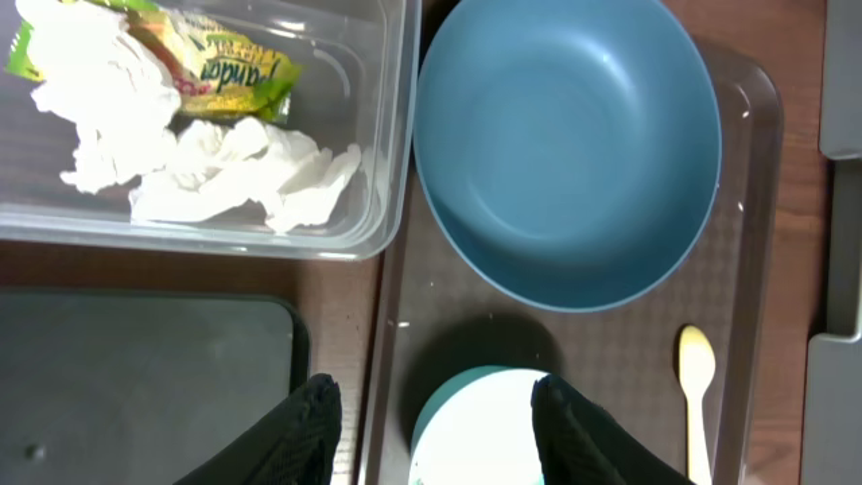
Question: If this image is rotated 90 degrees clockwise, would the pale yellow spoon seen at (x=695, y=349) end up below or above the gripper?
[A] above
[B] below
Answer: [B]

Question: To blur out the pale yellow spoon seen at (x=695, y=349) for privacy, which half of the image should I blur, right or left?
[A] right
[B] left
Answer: [A]

